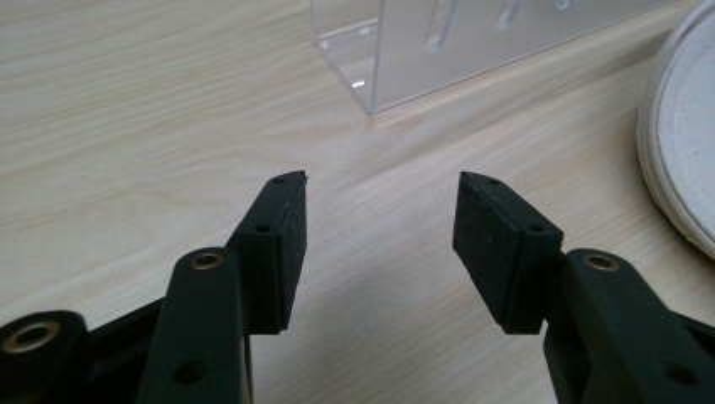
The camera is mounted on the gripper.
[request] Find a rack. Give the pixel, then the depth in cm. Return JSON.
[reply] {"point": [471, 42], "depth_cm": 16.9}
[request] Estimate the camera's range to the point at 235,196. [cm] Return JSON.
[reply] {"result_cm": 15.0}
